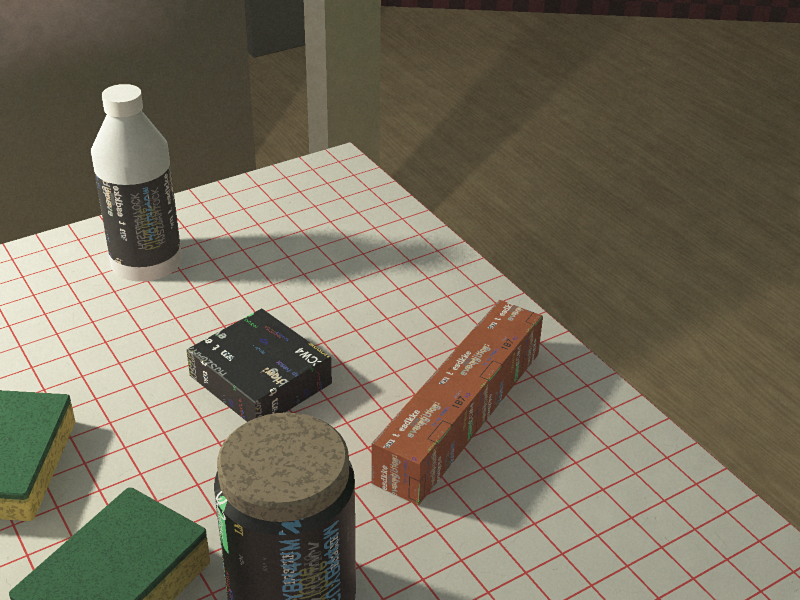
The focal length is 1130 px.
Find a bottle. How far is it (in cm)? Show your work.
Location: (135, 189)
Opposite edges: (119, 85), (151, 280)
Size in pixels = √((151 − 119)² + (280 − 85)²) = 198 px
Physical size ≈ 16.6 cm
Depth = focal length × physical size ÷ size in pixels = 1130 × 16.6 ÷ 198 = 94.7 cm
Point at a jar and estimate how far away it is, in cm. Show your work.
Location: (286, 510)
Opposite edges: (216, 506), (354, 506)
Size in pixels = 354 − 216 = 138 px
Physical size ≈ 7.6 cm
Depth = focal length × physical size ÷ size in pixels = 1130 × 7.6 ÷ 138 = 62.2 cm
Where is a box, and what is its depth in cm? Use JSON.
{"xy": [455, 402], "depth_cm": 78.2}
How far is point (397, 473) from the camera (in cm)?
75.2
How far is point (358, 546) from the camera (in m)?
0.731
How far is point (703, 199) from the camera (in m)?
2.810
